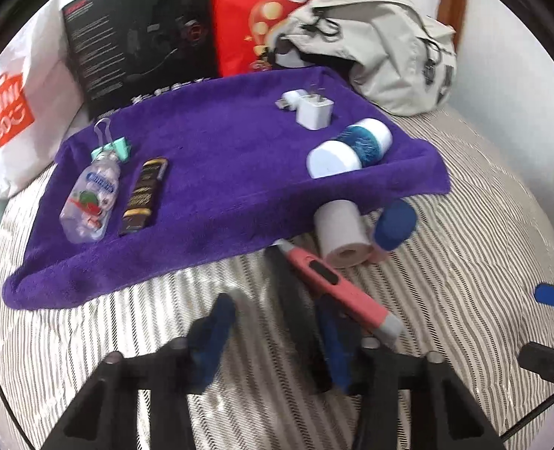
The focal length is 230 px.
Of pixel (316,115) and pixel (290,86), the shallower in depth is pixel (316,115).
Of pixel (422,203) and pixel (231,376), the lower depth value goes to pixel (231,376).
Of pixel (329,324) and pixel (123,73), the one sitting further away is pixel (123,73).
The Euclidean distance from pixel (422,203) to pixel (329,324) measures 6 inches.
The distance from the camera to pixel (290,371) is 4 inches.
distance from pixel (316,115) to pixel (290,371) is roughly 8 inches
